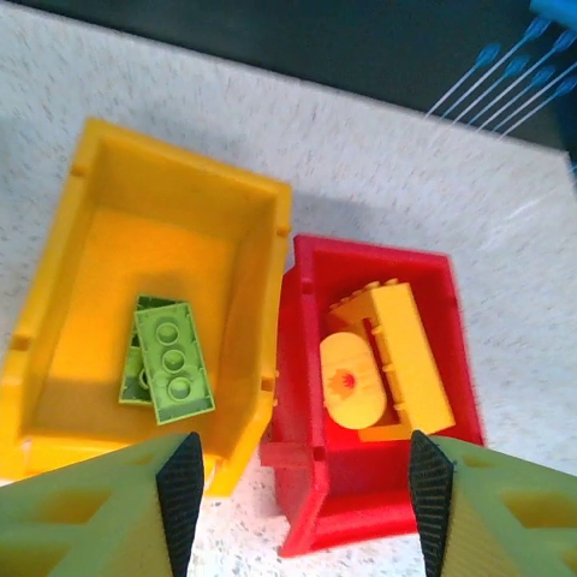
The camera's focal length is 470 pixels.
Q: Horizontal alignment with the orange brick seen at (403,343) requires moving which way, left or right? Tell me briefly.
A: Should be right.
Q: Relative to my fingertips, how far to the side is the yellow-orange bin seen at (42,326) (cm)? Roughly is fine. Tell me briefly.
A: Approximately 12 cm left.
Q: Is the robot's tool lined up with the red bin seen at (304,360), allowing 5.1 cm of error? (Y/N)
A: N
Q: Still short of the orange brick seen at (403,343) after the jaws advance 10 cm straight ahead? (Y/N)
A: Y
